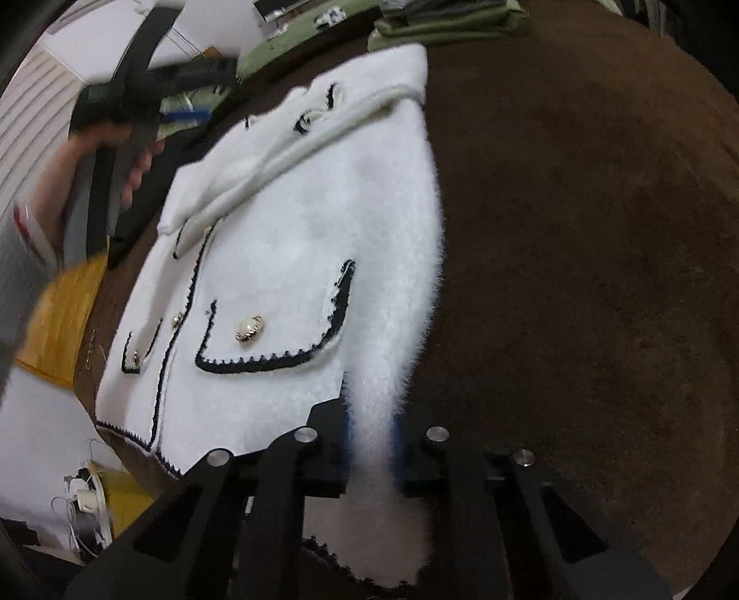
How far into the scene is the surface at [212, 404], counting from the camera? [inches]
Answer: 6.1in
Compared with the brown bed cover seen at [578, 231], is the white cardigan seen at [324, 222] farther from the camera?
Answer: yes
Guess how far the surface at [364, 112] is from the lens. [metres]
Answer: 0.217m
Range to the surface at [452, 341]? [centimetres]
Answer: 12.2cm
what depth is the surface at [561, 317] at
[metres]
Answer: 0.103m
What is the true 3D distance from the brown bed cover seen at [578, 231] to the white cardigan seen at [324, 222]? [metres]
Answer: 0.152m
